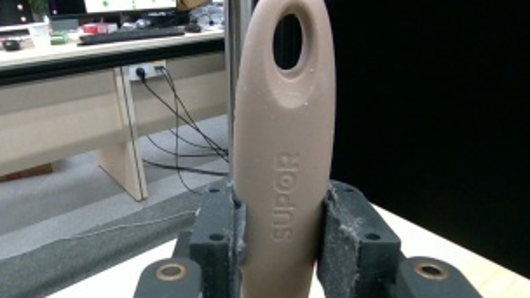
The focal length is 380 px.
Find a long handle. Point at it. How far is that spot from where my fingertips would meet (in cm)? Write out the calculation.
Where the fingertips would meet: at (280, 210), depth ≈ 11.4 cm
Long handle: at (285, 100), depth ≈ 8.5 cm
Ahead = object depth - fingertip depth = 8.5 - 11.4 = -2.9 cm
Right of the fingertips ≈ -0.1 cm
Down from the fingertips ≈ -2.7 cm
Straight-line distance = √(ahead² + right² + down²) = √((-2.9)² + (-0.1)² + (-2.7)²) = 4.0 cm
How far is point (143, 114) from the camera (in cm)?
177.4
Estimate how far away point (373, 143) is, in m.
1.25
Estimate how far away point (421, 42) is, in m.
1.03
